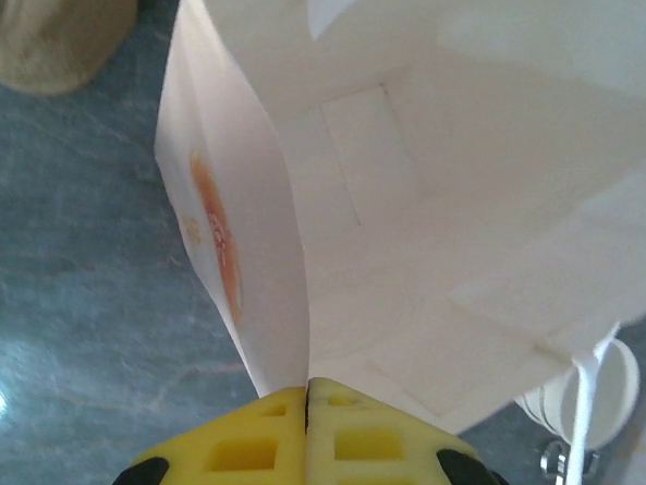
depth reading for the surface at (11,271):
11.5 inches
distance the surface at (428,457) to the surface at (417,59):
12.2 inches
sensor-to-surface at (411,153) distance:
13.8 inches
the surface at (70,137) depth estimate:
11.6 inches
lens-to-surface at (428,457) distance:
2.4 inches
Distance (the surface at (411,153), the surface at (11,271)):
12.3 inches
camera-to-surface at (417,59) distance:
12.5 inches
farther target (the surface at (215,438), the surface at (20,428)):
The surface at (20,428)
